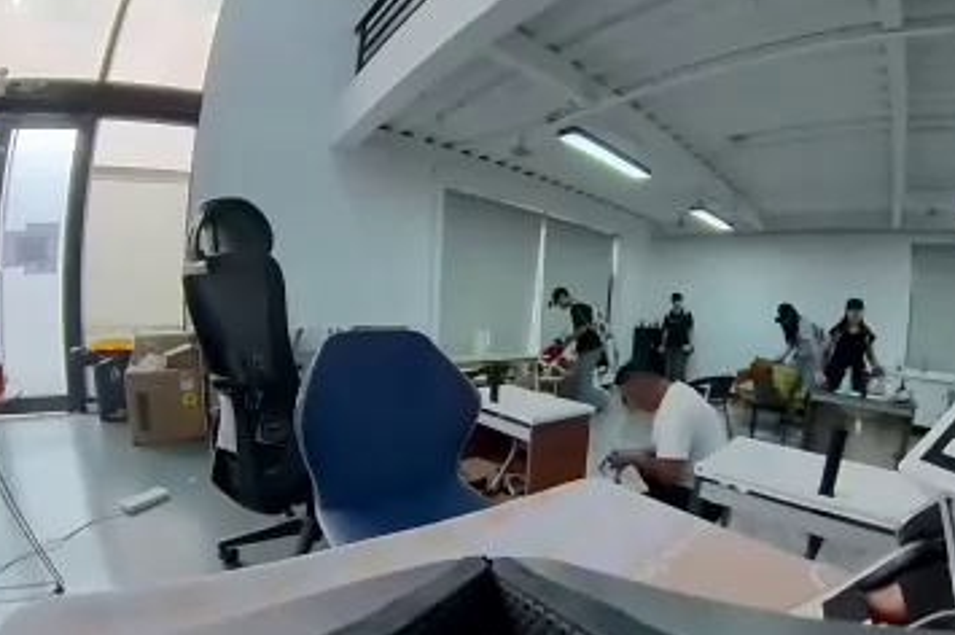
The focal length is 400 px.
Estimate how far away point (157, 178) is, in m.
2.676
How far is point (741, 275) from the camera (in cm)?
491.9
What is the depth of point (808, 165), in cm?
317.0
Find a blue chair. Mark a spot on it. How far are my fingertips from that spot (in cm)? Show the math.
Where the fingertips would meet: pixel (512, 550), depth ~ 11.0 cm
Blue chair: pixel (388, 431), depth ~ 93.3 cm
Ahead = object depth - fingertip depth = 93.3 - 11.0 = 82.3 cm
Right of the fingertips ~ -23.3 cm
Down from the fingertips ~ 10.6 cm
Straight-line distance = sqrt(ahead**2 + right**2 + down**2) = sqrt(82.3**2 + (-23.3)**2 + 10.6**2) = 86.2 cm
